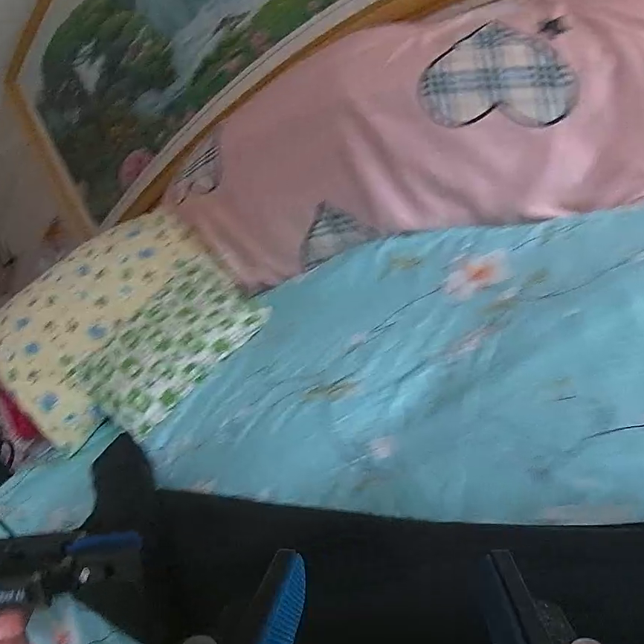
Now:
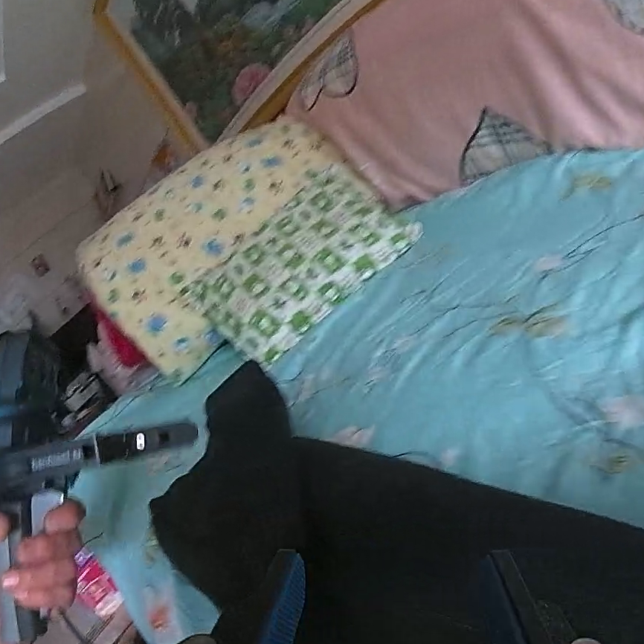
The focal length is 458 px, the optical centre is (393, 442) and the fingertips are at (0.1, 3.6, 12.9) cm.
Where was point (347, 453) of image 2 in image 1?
[200, 497]
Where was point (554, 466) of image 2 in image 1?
[327, 492]
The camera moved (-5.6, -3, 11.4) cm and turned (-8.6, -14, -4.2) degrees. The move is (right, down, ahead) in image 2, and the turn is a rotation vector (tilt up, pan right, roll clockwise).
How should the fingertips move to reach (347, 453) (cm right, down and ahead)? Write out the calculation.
In image 1: (200, 497)
Lens distortion: too large to triangulate
Estimated depth ≈ 30.3 cm
Right of the camera = (x - centre x) × depth / focal length = (347 - 393) × 30.3 / 458 = -3.0 cm
Down from the camera = (y - centre y) × depth / focal length = (453 - 442) × 30.3 / 458 = 0.7 cm
From the fingertips = (right, down, depth) - fingertips = (-3.0, 0.7, 30.3) - (0.1, 3.6, 12.9) = (-3.1, -2.9, 17.4) cm
Would the fingertips close on that exact spot? no
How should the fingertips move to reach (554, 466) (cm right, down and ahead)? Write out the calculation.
In image 1: (327, 492)
Lens distortion: too large to triangulate
Estimated depth ≈ 25.4 cm
Right of the camera ≈ 9.3 cm
Down from the camera ≈ 1.4 cm
From the fingertips = (right, down, depth) - fingertips = (9.3, 1.4, 25.4) - (0.1, 3.6, 12.9) = (9.2, -2.2, 12.5) cm
Would the fingertips close on that exact spot? no
